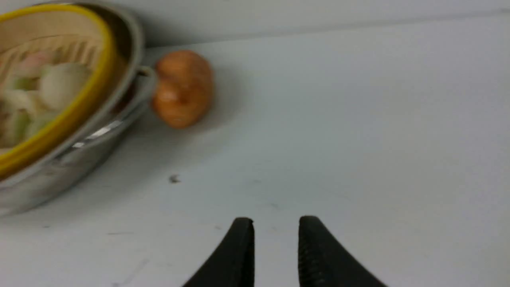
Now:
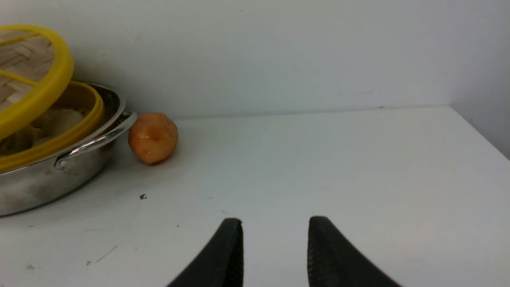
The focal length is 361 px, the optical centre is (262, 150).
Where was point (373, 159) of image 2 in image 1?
[493, 124]
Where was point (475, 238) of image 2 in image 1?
out of view
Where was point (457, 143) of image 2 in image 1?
out of view
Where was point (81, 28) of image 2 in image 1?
out of view
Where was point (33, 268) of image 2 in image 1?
out of view
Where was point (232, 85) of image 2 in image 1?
out of view
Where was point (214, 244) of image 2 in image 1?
on the gripper
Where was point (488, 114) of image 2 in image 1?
out of view
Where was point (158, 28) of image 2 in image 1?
out of view
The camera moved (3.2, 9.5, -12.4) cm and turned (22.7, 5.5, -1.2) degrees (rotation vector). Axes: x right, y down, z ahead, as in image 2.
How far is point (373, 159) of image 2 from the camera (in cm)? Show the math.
In image 1: (493, 124)
Lens distortion: small
Without the rotation = (493, 124) rotated by (-22.7, -5.5, 1.2) degrees = (456, 273)
Shift in y = 273 - 159 = 114 px
Pixels from centre = 273 - 150 = 123 px
Depth = (focal length * move down - pixels from centre * move ahead) / shift = (361 * 9.5 - 123 * (-12.4)) / 114 = (3429.5 - (-1525.2)) / 114 = 4954.7 / 114 = 43.5 cm
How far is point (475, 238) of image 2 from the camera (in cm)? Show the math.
In image 1: out of view, so can't triangulate
Estimated depth: about 32.2 cm
